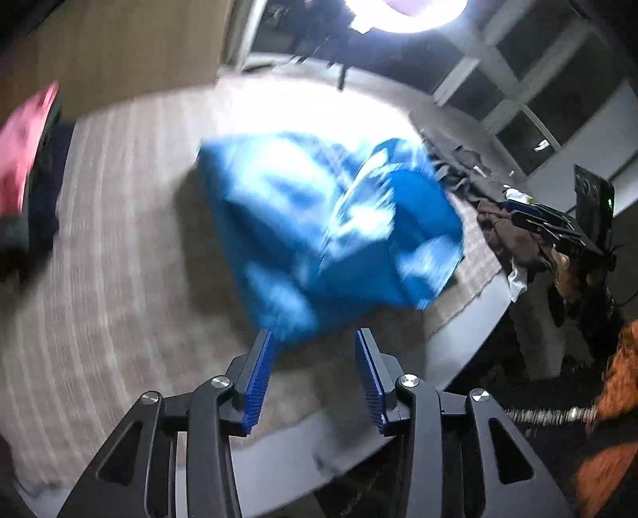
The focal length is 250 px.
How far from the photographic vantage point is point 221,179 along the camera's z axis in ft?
0.671

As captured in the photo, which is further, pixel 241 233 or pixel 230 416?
pixel 241 233

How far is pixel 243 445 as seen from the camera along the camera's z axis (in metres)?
0.174

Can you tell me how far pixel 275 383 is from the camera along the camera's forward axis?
0.677 ft

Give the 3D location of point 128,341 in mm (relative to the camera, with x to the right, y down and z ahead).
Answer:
(-174, 68, 172)

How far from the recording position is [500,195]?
0.430 metres

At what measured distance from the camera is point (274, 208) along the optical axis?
20.2cm

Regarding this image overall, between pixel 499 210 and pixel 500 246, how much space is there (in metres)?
0.075

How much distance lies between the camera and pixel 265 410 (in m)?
0.194

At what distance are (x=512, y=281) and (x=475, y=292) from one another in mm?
147

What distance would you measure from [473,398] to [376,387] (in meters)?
0.035

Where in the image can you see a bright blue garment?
(319,231)

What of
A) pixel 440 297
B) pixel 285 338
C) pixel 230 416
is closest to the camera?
pixel 230 416

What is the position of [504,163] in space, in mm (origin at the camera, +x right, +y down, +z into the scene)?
(963, -538, 891)

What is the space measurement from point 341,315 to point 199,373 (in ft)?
0.467

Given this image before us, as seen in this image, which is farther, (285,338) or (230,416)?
(285,338)

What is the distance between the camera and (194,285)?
21.5 centimetres

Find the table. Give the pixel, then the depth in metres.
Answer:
[119, 247], 0.197 metres

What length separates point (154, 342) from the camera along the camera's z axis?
183 mm
